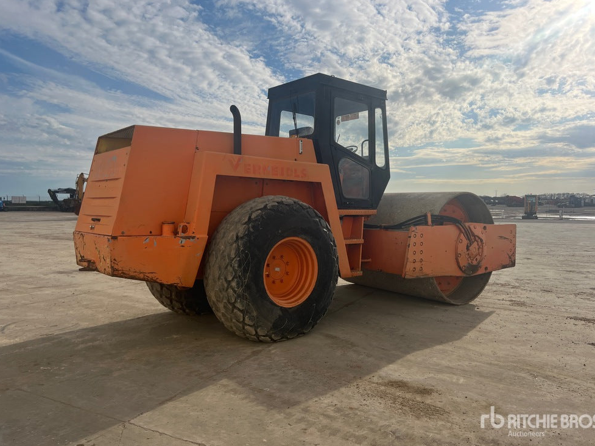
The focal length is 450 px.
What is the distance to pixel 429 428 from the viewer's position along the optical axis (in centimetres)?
250

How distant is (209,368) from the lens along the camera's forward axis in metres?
3.38

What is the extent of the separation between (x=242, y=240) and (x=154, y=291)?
1795mm

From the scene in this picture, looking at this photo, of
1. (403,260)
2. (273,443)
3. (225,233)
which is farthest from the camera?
(403,260)

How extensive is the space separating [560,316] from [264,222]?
3572 millimetres

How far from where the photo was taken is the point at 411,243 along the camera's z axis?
5017mm

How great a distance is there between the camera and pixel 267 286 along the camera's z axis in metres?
4.07

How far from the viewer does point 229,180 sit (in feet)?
13.4

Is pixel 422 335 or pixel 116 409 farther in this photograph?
pixel 422 335

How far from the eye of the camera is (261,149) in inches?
173

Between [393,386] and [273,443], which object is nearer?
[273,443]

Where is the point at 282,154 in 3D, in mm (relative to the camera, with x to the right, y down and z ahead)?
(-154, -696, 4567)

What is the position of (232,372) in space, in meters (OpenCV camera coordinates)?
(-0.47, 1.08, 3.28)

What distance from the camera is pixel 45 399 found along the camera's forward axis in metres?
2.88

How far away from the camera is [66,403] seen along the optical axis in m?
2.82

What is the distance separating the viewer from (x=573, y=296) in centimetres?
602

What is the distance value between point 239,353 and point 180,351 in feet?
1.71

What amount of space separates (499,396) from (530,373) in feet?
1.82

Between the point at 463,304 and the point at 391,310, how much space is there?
39.7 inches

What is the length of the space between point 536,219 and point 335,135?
1116 inches

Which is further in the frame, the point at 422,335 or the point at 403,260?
the point at 403,260

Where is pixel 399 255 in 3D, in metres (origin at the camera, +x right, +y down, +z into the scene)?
(1.16, 0.37, 5.14)

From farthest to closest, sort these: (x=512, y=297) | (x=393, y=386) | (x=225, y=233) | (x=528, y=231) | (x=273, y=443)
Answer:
1. (x=528, y=231)
2. (x=512, y=297)
3. (x=225, y=233)
4. (x=393, y=386)
5. (x=273, y=443)
